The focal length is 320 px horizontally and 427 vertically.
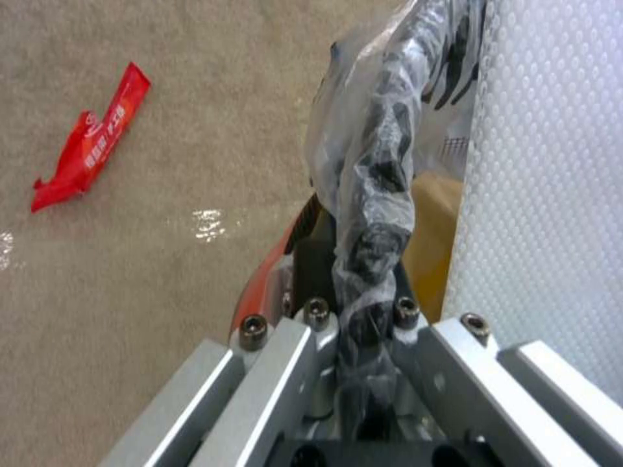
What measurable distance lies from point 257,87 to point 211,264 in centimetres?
31.3

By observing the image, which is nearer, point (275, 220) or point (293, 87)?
point (275, 220)

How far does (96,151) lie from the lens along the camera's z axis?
45.5cm

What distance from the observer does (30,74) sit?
48.4 centimetres

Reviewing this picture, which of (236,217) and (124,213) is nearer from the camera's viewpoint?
(124,213)

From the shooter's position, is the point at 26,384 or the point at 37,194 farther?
the point at 37,194

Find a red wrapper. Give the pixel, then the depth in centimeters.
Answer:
(91, 139), 44.9 centimeters

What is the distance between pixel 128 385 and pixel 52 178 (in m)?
0.230

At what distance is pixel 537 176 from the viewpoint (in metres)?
0.130

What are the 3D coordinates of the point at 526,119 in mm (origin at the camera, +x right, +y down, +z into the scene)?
(85, -33, 125)

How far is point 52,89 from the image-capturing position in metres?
0.491

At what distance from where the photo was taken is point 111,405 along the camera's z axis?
394 millimetres

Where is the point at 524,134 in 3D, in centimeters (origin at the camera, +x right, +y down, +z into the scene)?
(8.5, -2.9, 12.6)

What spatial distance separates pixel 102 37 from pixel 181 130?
0.604ft

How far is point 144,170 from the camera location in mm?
506

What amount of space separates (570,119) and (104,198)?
534 millimetres

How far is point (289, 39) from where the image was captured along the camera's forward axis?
760 mm

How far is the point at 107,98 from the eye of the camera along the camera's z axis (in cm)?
52.2
